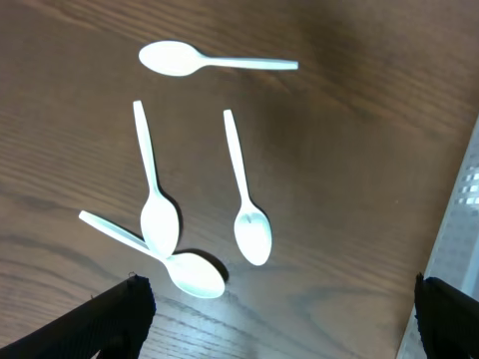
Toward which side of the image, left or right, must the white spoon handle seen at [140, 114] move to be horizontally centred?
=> right
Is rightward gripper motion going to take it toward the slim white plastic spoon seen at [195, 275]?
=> no
